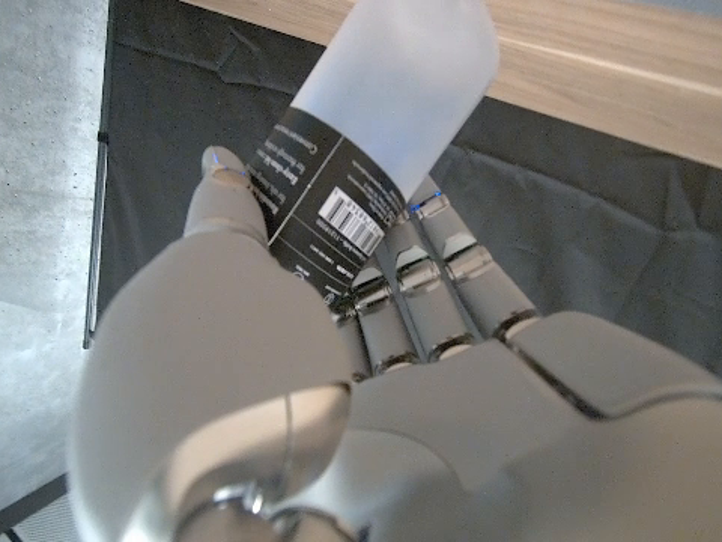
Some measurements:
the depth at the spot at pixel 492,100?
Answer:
Looks like 51.4 cm.
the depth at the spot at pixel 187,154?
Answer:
Looks like 77.2 cm.
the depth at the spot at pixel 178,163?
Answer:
Looks like 78.9 cm.
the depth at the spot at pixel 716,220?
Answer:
Looks like 42.8 cm.
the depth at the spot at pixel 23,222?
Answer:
Looks like 86.2 cm.
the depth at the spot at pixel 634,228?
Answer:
Looks like 46.1 cm.
